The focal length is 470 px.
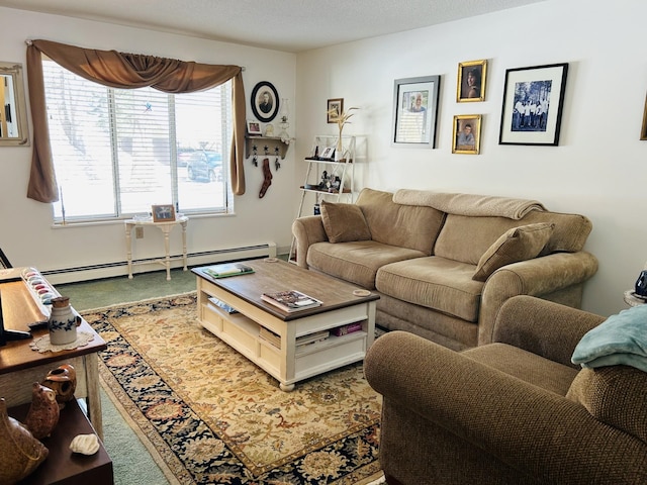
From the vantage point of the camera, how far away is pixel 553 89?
10.9 feet

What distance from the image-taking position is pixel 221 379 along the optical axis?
265 centimetres

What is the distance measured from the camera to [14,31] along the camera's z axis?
153 inches

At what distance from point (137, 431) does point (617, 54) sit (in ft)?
11.6

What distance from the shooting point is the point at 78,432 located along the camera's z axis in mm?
1401

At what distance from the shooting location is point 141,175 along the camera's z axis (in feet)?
15.5

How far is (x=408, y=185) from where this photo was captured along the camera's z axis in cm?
444

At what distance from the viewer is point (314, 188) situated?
5109 mm

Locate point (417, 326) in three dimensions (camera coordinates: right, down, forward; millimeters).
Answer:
(619, 559, 3115)

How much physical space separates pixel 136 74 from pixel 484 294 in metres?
3.67

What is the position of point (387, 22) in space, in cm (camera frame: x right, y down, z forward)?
(55, -188, 403)

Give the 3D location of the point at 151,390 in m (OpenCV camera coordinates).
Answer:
(-0.92, 0.79, 2.51)

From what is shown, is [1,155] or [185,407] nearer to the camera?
[185,407]

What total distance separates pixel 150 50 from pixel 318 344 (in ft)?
11.5

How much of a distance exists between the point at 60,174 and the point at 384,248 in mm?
2997

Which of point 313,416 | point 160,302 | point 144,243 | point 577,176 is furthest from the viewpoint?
point 144,243

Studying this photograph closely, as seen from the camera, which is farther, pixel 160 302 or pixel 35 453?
pixel 160 302

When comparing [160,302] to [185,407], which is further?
[160,302]

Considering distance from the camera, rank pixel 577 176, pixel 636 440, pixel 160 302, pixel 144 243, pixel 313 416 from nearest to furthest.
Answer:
pixel 636 440
pixel 313 416
pixel 577 176
pixel 160 302
pixel 144 243

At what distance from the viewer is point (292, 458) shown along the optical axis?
6.51 ft

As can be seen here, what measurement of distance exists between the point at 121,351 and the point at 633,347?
2770mm

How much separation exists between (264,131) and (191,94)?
2.97 ft

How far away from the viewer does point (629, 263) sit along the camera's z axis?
306 cm
